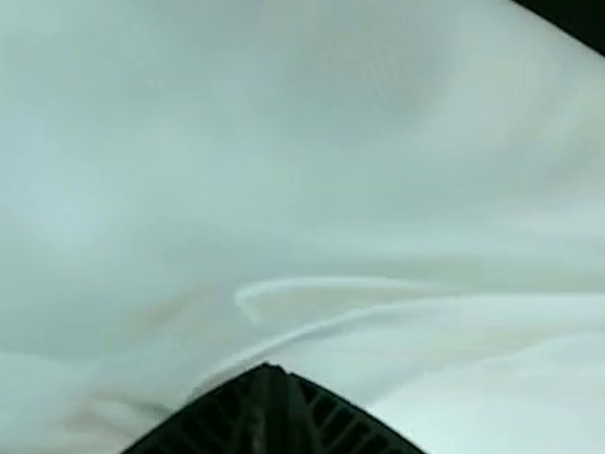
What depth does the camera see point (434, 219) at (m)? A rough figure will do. It's roughly 0.15 m from the lens.
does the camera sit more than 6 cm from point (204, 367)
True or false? True
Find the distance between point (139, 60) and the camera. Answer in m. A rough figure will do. 0.14 m, roughly.
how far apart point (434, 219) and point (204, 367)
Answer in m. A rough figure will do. Straight line: 0.05 m.
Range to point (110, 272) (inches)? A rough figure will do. Depth: 6 in.
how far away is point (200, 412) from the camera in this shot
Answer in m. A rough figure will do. That's 0.13 m.
